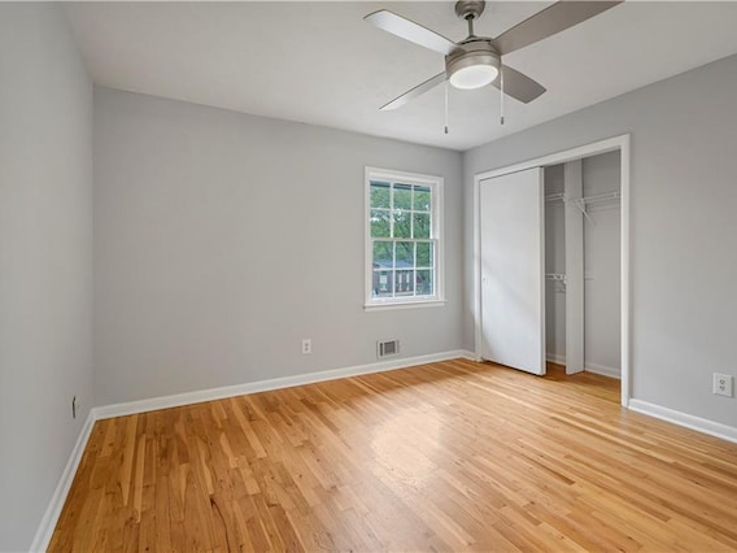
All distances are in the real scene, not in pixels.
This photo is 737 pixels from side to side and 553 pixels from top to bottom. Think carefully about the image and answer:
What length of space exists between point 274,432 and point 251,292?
4.21 feet

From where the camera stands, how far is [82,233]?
2.52 metres

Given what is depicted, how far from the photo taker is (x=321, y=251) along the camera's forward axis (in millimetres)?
3729

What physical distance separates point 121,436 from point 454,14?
3.31 meters

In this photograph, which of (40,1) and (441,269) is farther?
(441,269)

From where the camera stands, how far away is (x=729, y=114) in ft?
7.95

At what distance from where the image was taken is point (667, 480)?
1.97 m

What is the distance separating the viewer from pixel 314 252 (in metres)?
3.70

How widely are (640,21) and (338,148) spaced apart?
2510 millimetres

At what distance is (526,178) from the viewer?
152 inches

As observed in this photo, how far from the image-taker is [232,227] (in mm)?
3317

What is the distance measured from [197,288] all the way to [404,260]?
2.17 meters

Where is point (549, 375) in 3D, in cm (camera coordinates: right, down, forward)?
(187, 103, 387)

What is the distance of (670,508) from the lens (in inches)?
68.8

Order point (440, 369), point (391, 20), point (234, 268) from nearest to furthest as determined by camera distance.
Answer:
point (391, 20) → point (234, 268) → point (440, 369)

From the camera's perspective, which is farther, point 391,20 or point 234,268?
point 234,268

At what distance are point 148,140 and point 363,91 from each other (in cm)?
173

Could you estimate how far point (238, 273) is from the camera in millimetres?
3341

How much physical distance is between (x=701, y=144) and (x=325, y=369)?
11.5 ft

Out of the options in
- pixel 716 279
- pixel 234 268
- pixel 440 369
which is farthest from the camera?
pixel 440 369

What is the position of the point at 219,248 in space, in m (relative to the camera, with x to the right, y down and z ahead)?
(-1.27, -0.24, 3.26)

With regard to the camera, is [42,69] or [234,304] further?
[234,304]

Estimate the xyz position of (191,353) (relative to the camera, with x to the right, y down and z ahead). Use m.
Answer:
(-1.47, 0.64, 3.17)
